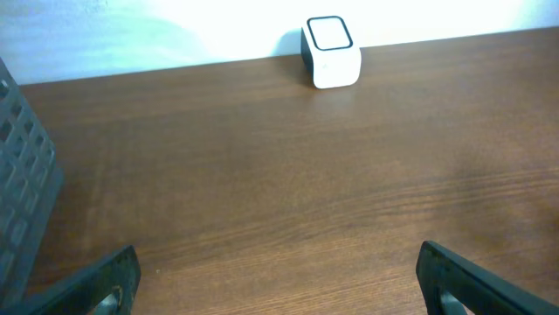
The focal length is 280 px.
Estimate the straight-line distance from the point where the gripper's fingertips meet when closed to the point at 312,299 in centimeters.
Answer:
22.4

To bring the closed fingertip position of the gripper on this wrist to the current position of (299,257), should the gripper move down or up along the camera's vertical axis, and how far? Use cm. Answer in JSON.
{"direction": "down", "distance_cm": 7.7}

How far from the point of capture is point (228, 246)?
32.6cm

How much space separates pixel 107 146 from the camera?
0.435 meters

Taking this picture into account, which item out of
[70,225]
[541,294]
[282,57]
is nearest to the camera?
[541,294]

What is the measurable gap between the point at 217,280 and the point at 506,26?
865 millimetres

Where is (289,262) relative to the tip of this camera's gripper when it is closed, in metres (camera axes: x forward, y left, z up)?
(0.218, -0.011, -0.081)

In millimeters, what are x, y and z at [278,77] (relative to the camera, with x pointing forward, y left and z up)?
(562, 5, 160)

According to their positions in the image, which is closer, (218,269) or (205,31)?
(218,269)

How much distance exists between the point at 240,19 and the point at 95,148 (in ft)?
1.148

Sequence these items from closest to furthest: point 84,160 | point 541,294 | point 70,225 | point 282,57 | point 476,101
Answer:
point 541,294
point 70,225
point 84,160
point 476,101
point 282,57

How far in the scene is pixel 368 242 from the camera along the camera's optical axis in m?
0.330

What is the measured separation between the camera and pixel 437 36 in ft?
2.200

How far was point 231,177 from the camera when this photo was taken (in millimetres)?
395

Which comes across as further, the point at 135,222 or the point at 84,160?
the point at 84,160

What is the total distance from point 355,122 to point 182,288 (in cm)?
34.9

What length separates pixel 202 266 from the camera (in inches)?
12.18

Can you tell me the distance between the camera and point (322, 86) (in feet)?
1.742

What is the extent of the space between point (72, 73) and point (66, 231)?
1.218ft

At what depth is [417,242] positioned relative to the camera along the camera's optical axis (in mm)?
330

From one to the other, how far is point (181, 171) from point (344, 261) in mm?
248

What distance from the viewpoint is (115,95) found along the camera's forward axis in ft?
1.718

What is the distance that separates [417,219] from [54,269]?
0.423 metres

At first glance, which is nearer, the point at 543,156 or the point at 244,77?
the point at 543,156

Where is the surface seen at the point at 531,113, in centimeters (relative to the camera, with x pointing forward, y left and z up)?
(48.8, -43.7, 7.8)

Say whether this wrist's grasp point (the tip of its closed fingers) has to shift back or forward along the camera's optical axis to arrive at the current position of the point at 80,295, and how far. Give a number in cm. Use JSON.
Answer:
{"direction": "back", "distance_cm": 2.7}

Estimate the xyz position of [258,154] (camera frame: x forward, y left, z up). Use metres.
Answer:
(0.424, 0.033, 0.006)
